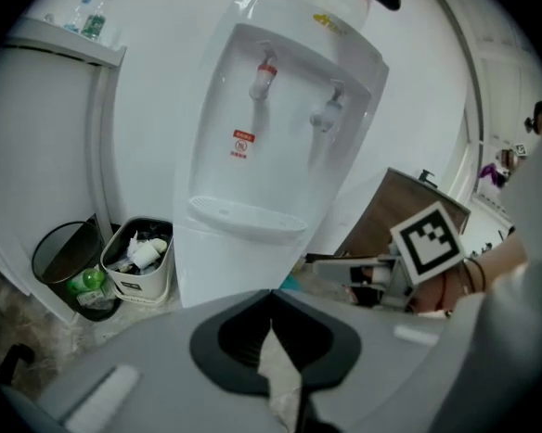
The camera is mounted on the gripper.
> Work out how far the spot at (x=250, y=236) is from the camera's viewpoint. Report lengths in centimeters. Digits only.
25.5
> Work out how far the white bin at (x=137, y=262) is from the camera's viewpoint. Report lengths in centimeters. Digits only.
29.3
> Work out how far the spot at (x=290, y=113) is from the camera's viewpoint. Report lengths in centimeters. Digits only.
19.9
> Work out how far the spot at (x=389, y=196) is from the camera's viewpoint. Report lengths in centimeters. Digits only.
60.2
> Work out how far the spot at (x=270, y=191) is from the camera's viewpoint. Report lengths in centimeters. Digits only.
26.2
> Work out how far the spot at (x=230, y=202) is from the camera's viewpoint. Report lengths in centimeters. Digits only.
25.2
